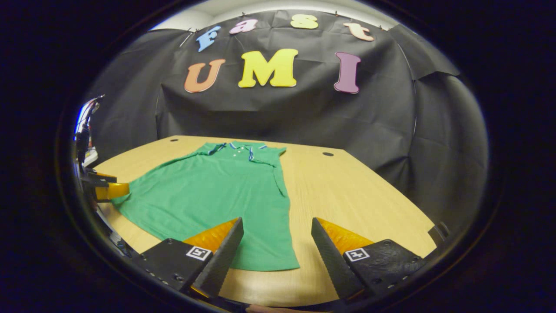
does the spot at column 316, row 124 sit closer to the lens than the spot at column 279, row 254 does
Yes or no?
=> no
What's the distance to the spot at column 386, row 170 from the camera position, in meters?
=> 0.639 meters
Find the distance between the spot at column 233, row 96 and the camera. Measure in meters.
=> 0.730 meters
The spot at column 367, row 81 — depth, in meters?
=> 0.549 meters
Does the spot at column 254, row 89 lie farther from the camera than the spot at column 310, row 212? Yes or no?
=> yes
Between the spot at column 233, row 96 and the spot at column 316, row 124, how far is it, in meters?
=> 0.530 meters
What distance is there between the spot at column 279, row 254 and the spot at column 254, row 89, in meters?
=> 0.843 meters
